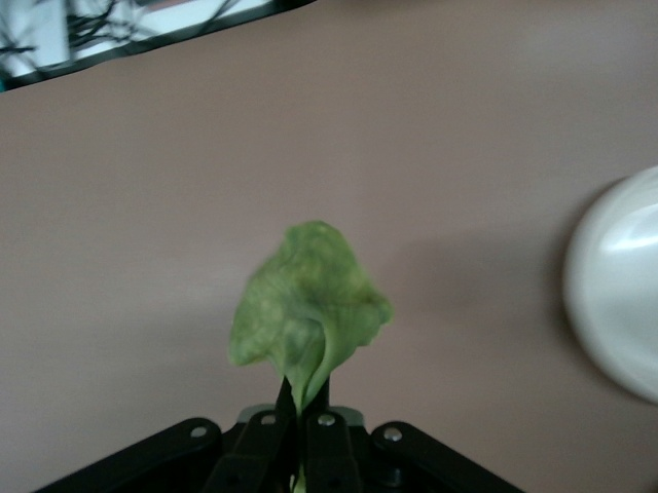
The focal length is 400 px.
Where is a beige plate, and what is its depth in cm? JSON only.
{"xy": [617, 298], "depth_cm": 32.7}
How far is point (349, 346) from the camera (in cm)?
17.3
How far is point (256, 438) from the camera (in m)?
0.108
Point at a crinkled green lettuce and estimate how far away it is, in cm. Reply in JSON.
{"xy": [308, 309], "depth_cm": 17.5}
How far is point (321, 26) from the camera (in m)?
0.387
